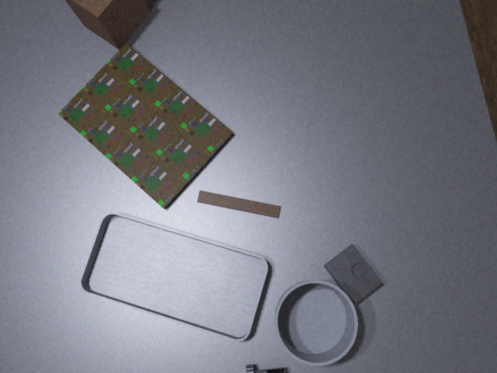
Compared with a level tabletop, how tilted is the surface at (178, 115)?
~0 deg
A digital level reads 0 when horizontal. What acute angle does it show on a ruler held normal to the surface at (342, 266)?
~90 deg
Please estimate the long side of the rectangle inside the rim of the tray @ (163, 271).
~10.1 inches
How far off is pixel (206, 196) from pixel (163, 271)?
~5.2 inches
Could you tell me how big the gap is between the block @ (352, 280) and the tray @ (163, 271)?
~3.3 inches
